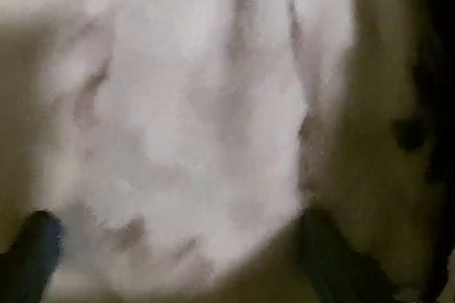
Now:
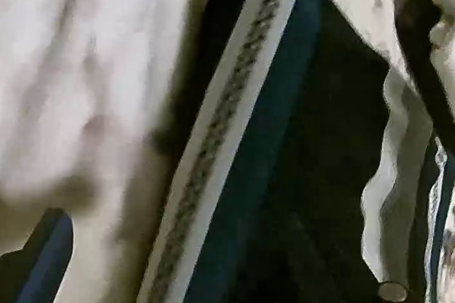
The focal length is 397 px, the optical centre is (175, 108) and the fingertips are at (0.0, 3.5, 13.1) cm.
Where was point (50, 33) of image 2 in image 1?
[228, 1]
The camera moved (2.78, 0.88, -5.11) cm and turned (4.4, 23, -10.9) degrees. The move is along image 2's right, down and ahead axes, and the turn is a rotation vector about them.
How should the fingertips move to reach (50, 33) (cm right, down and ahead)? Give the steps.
In image 1: (228, 1)
Lens distortion: too large to triangulate
Depth by eye ≈ 14.8 cm
Right of the camera ≈ -4.9 cm
Down from the camera ≈ -2.9 cm
Offset = (right, down, depth) − fingertips = (-4.9, -2.9, 14.8) − (0.0, 3.5, 13.1) = (-4.9, -6.4, 1.7) cm
Between the fingers? no
